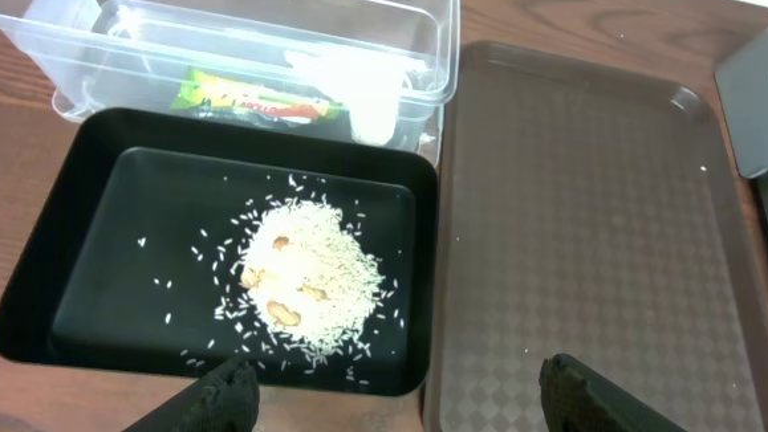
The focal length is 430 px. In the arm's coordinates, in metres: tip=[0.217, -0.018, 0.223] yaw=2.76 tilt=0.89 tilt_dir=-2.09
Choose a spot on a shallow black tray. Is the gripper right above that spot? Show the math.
Shallow black tray: pixel (163, 174)
Spot straight below the gripper: (334, 404)
Error right in the picture ≈ -0.150 m
Error up in the picture ≈ 0.169 m
Picture right, in the arm's axes = (cos(yaw), sin(yaw)) = (cos(2.76), sin(2.76)) = (-0.928, 0.372)
Picture up, in the arm's axes = (-sin(yaw), cos(yaw)) = (-0.372, -0.928)
Move = error right × picture right + error up × picture up = -0.150 × (-0.928, 0.372) + 0.169 × (-0.372, -0.928) = (0.076, -0.213) m
New position = tip + move = (0.217, -0.018) + (0.076, -0.213) = (0.293, -0.231) m
Length of the move = √(0.076² + (-0.213)²) = 0.226 m
Lined up (within 0.02 m)? 0.226 ≥ 0.02, so no
